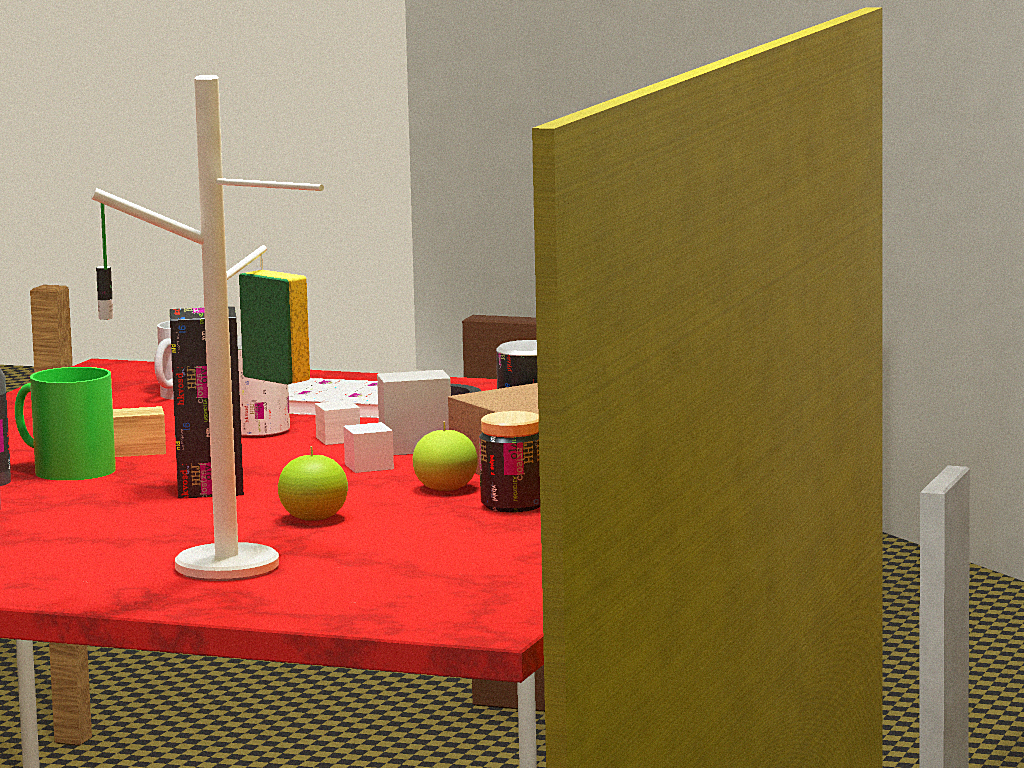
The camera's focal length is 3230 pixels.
What's the spatial distance between the spot at pixel <994, 557> and the mug @ <69, 423>? A rough figure will do.
roughly 3.5 m
What's the spatial distance between the spot at pixel <637, 363> and the battery @ <104, 293>? A rough figure will do.
roughly 0.5 m
What's the spatial distance between the cube @ <368, 447> and the box @ <413, 406>? A rough figure will do.
roughly 0.1 m
What's the spatial distance between the spot at pixel <32, 755> and the spot at pixel <389, 431>? A rough figure will do.
roughly 2.1 m
What's the spatial distance between the spot at pixel <215, 557> and the spot at pixel <200, 485>? A rough figure will do.
roughly 0.3 m
How far is the battery @ <104, 293> from where the picture was taken? A rough figure will do.
roughly 3.1 m
